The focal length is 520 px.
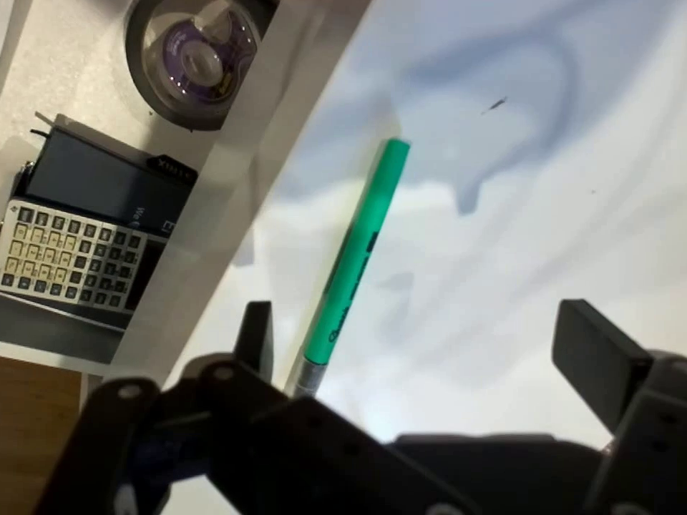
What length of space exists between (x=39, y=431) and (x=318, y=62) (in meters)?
1.116

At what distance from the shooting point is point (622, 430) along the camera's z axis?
0.300 feet

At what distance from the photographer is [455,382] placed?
0.263 m

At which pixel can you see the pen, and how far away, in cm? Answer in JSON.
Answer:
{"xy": [357, 249], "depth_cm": 19.7}

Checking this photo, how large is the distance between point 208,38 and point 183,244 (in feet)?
0.447

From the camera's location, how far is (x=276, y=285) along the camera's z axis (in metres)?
0.199

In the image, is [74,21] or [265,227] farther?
[74,21]

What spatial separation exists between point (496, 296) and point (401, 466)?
17.9 cm

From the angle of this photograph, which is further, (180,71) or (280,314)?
(180,71)

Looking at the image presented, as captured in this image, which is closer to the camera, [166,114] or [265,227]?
[265,227]

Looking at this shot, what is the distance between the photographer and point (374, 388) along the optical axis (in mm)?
243

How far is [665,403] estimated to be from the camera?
9.9cm

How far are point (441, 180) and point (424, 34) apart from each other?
5.4 centimetres

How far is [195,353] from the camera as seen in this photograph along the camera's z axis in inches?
7.84

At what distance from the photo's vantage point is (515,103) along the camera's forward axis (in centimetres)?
20.4

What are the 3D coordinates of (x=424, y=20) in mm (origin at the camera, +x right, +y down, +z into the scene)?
(27, -78, 176)

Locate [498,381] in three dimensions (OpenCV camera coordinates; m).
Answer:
(0.079, 0.064, 0.275)

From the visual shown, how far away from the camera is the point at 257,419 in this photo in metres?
0.093
